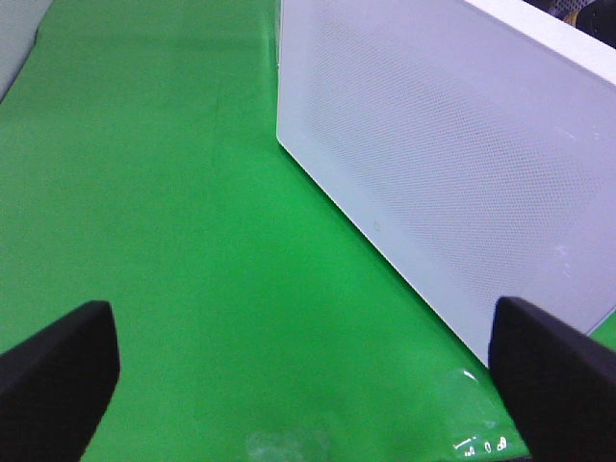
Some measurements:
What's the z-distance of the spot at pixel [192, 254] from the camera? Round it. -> 44 cm.
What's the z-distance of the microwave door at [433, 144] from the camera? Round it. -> 33 cm.
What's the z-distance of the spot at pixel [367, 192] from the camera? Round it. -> 42 cm.
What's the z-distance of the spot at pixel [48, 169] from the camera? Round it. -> 51 cm.
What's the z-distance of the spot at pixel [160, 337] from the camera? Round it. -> 38 cm.
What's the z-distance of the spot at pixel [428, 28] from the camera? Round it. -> 29 cm.
